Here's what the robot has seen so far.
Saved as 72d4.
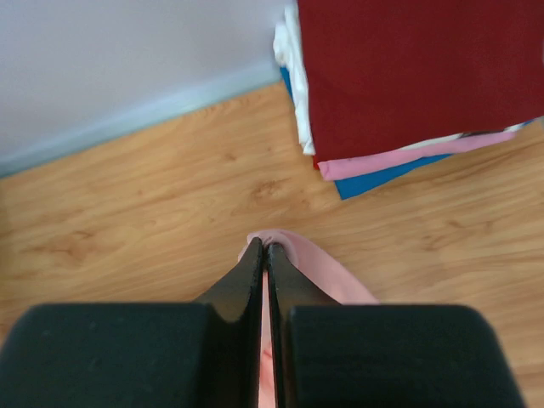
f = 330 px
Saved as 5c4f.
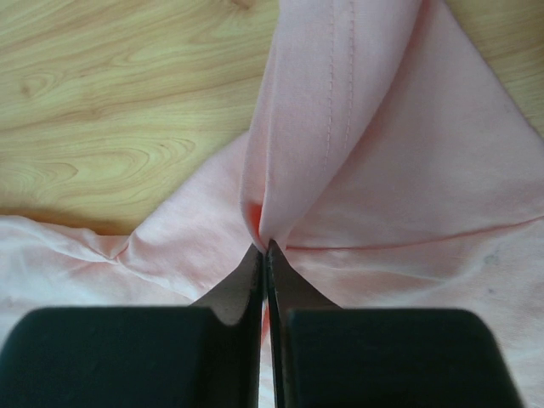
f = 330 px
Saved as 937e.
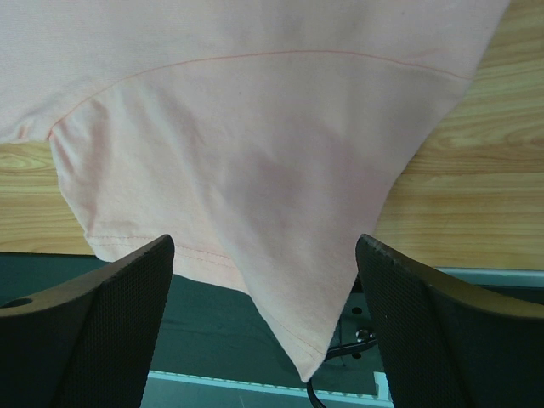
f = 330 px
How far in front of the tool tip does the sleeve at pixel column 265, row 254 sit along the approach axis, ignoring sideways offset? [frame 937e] Around 2.6 centimetres to go.
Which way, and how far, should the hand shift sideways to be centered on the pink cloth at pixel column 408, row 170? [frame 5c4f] About 5.6 centimetres to the right.
